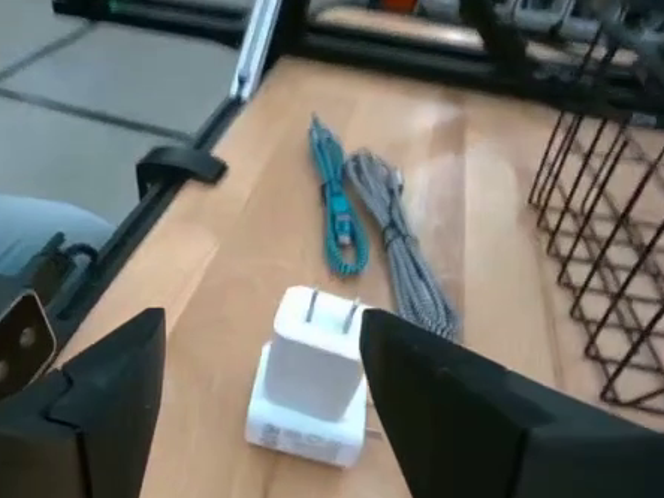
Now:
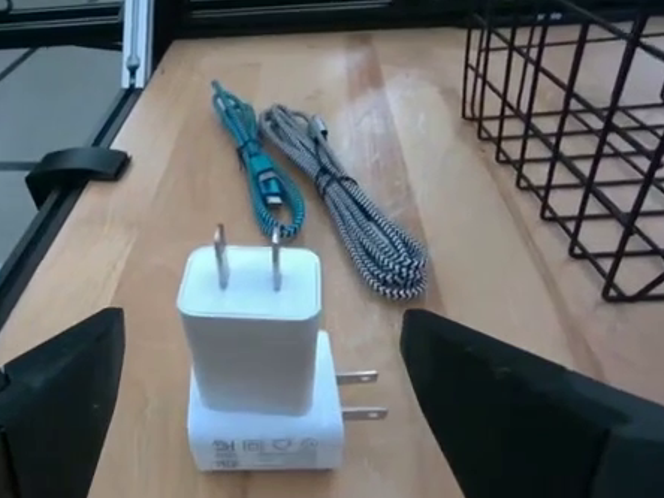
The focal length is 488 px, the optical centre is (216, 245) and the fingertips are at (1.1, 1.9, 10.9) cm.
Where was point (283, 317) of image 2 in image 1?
[345, 355]
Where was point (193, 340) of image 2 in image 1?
[274, 352]
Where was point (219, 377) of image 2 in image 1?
[282, 381]
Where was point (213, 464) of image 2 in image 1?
[258, 440]
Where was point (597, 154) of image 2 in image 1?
[634, 269]
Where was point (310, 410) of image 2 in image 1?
[342, 421]
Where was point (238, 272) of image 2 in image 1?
[321, 314]
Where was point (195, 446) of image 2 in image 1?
[249, 423]
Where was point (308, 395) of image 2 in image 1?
[344, 410]
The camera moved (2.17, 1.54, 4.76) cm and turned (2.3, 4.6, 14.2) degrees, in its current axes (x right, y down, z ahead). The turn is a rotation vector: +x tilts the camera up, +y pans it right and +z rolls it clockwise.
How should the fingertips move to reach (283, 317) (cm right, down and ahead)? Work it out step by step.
Same point in image 1: (345, 355)
Lens distortion: small
Corrected for the turn = (345, 355) rotated by (-2.3, -4.6, -14.2) degrees = (330, 343)
Disparity in x = 330 - 283 = 47 px
Pixels from centre = 330 - 216 = 114 px
Depth = (focal length · move right - pixels from centre · move ahead) / disparity = (488 · 2.17 - 114 · 4.76) / 47 = (1058.96 - 542.64) / 47 = 516.32 / 47 = 11.0 cm
Right of the camera = (x - centre x) · depth / focal length = (283 - 216) · 11.0 / 488 = 1.5 cm
Down from the camera = (y - centre y) · depth / focal length = (317 - 245) · 11.0 / 488 = 1.6 cm
From the fingertips = (right, down, depth) - fingertips = (1.5, 1.6, 11.0) - (1.1, 1.9, 10.9) = (0.4, -0.3, 0.1) cm
Would the fingertips close on that exact spot? yes
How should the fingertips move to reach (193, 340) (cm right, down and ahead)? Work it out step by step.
Same point in image 1: (274, 352)
Lens distortion: small
Corrected for the turn = (274, 352) rotated by (-2.3, -4.6, -14.2) degrees = (262, 359)
Disparity in x = 262 - 193 = 69 px
Pixels from centre = 262 - 216 = 46 px
Depth = (focal length · move right - pixels from centre · move ahead) / disparity = (488 · 2.17 - 46 · 4.76) / 69 = (1058.96 - 218.96) / 69 = 840 / 69 = 12.2 cm
Right of the camera = (x - centre x) · depth / focal length = (193 - 216) · 12.2 / 488 = -0.6 cm
Down from the camera = (y - centre y) · depth / focal length = (340 - 245) · 12.2 / 488 = 2.4 cm
From the fingertips = (right, down, depth) - fingertips = (-0.6, 2.4, 12.2) - (1.1, 1.9, 10.9) = (-1.7, 0.5, 1.3) cm
Would the fingertips close on that exact spot? maybe
